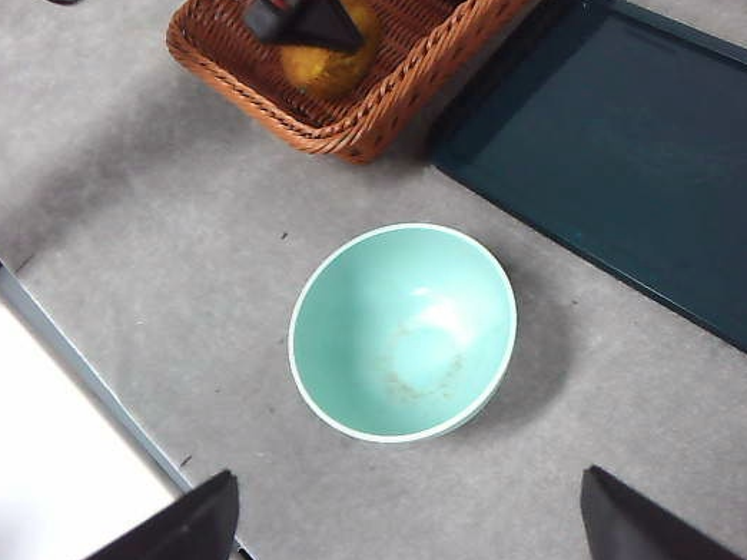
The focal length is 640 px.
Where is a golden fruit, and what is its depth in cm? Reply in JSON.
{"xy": [329, 58], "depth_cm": 42.0}
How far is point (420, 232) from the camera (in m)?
0.350
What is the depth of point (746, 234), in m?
0.350
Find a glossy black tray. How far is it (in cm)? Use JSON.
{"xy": [656, 165], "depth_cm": 37.9}
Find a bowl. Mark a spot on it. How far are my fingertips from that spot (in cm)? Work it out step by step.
Where the fingertips would meet: pixel (414, 489), depth ≈ 12.3 cm
Bowl: pixel (401, 332), depth ≈ 38.3 cm
Forward = object depth - fingertip depth = 38.3 - 12.3 = 26.0 cm
Right of the fingertips ≈ -0.6 cm
Down from the fingertips ≈ -3.1 cm
Total distance = √(forward² + right² + down²) = √(26.0² + (-0.6)² + (-3.1)²) = 26.2 cm
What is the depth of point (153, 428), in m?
0.403
